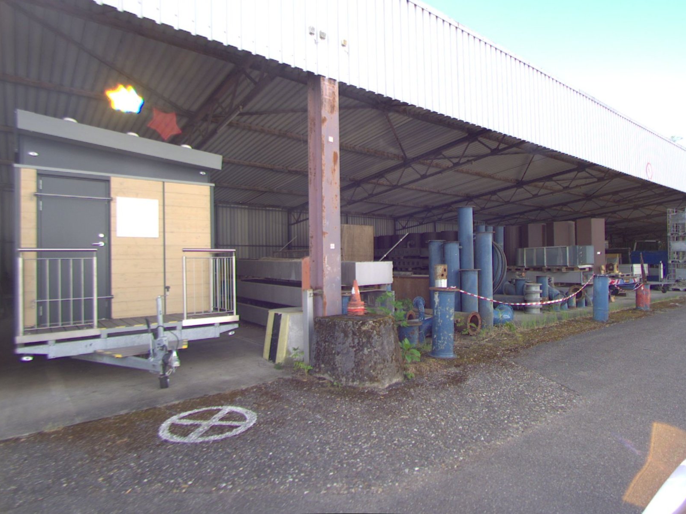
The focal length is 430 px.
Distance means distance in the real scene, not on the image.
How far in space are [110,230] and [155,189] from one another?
2.81 feet

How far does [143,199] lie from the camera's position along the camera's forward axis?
632 cm

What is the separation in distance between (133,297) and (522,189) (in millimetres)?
20707

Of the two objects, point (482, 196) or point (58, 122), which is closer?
point (58, 122)

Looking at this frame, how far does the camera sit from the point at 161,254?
255 inches

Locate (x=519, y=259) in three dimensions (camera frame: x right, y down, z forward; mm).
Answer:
(6217, 98, 14819)

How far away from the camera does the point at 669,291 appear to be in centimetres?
1650

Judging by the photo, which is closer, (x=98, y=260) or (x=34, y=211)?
(x=34, y=211)

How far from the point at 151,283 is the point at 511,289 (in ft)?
32.3

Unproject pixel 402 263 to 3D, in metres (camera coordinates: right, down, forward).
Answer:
(2.75, 0.28, 19.29)

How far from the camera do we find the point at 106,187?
6080 millimetres

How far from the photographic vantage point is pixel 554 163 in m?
17.6

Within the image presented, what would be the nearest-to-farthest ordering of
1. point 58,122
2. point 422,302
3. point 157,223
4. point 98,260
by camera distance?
point 58,122 → point 98,260 → point 157,223 → point 422,302

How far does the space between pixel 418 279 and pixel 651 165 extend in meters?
9.80

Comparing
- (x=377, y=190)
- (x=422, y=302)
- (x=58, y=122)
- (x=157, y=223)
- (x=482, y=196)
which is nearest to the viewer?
(x=58, y=122)

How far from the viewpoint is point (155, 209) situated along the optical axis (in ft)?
21.1

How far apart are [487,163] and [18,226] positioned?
15495mm

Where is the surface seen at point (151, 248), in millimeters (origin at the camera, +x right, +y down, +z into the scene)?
(-2826, -128, 6402)

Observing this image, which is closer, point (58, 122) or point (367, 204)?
point (58, 122)

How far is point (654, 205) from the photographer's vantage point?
3065cm

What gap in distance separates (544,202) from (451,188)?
9257mm

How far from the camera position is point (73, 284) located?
5848 mm

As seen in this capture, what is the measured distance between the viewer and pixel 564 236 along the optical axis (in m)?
14.8
